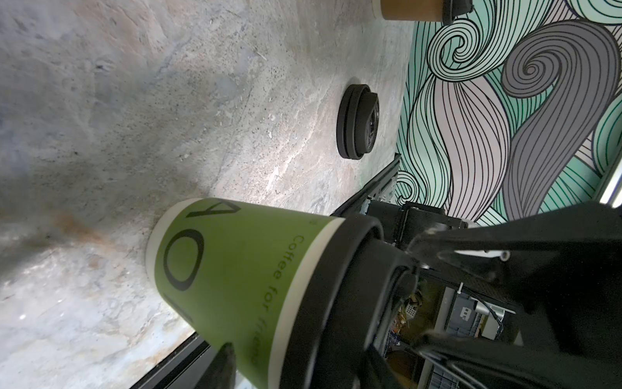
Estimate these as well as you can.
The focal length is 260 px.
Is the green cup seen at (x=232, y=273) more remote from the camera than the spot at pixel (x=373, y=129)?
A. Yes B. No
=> B.
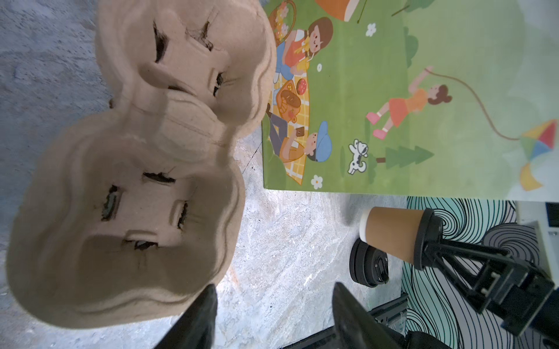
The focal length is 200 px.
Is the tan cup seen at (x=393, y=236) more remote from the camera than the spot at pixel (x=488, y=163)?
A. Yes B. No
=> A.
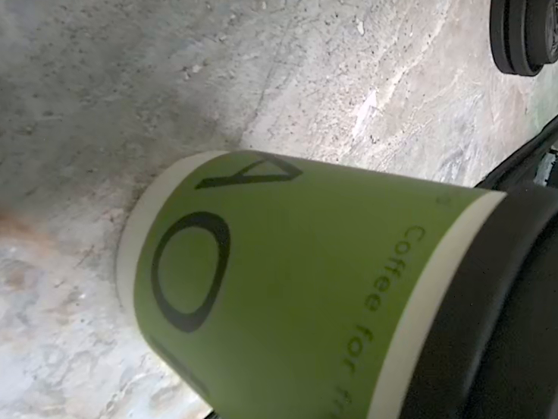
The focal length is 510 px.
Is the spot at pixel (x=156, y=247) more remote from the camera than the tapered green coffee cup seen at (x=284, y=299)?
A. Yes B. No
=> A.
